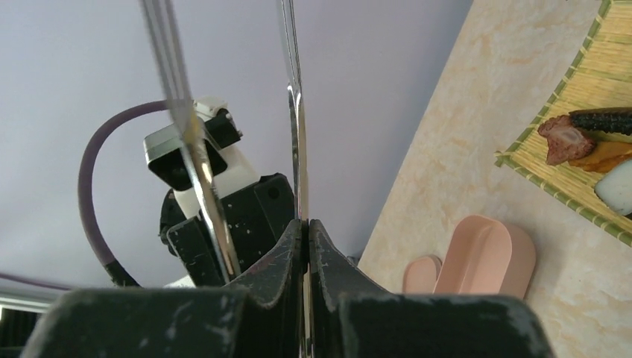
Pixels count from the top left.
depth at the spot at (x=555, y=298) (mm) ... 334
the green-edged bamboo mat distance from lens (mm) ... 348
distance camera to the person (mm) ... not visible
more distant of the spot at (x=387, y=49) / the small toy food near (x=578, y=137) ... spot at (x=387, y=49)
